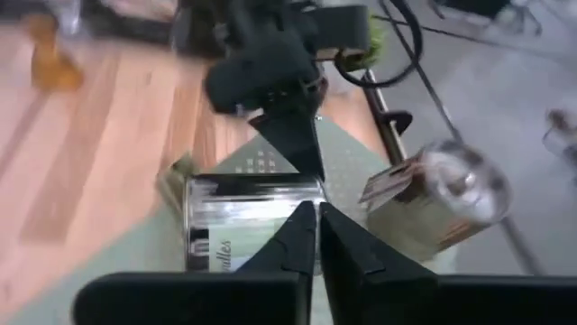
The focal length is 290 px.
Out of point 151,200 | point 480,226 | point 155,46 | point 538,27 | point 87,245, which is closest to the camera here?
point 480,226

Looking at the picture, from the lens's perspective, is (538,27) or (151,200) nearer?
(151,200)

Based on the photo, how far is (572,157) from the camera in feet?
8.063

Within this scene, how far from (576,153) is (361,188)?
329.2cm

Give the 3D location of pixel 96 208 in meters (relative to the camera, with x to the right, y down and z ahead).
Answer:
(-0.243, 0.058, 0.368)

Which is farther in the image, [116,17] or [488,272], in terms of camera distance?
[488,272]

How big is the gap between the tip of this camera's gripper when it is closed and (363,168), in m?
0.210

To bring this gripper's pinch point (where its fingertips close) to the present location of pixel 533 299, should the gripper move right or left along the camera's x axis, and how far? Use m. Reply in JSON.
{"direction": "right", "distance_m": 0.018}

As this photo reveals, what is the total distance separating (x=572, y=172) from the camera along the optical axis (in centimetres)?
232.8

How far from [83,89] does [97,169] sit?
16.2cm

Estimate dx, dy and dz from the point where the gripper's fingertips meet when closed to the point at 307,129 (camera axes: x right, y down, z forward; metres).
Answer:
(0.005, -0.044, 0.113)

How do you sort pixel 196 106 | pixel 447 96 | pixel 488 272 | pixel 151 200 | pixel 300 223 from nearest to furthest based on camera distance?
pixel 300 223 < pixel 151 200 < pixel 196 106 < pixel 488 272 < pixel 447 96

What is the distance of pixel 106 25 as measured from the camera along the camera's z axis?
54.7cm

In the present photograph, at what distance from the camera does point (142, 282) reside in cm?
3.5

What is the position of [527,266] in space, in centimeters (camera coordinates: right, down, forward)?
(136.5, 58.7, 164.5)

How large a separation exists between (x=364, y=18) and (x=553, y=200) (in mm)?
2614

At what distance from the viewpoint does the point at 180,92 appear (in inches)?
20.51

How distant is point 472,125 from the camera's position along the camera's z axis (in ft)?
7.747

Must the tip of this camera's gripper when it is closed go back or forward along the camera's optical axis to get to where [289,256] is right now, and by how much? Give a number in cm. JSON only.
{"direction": "back", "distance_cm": 4.4}

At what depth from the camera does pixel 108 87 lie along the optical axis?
1.595 ft

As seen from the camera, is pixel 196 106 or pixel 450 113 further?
pixel 450 113

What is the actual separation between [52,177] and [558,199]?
2.835 meters

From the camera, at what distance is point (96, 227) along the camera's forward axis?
35.5cm

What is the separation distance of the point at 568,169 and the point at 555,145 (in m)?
0.262

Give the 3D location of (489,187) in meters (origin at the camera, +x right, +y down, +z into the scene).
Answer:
(0.149, 0.018, 0.214)

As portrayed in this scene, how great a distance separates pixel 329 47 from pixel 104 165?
1.144ft

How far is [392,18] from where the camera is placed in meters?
3.030
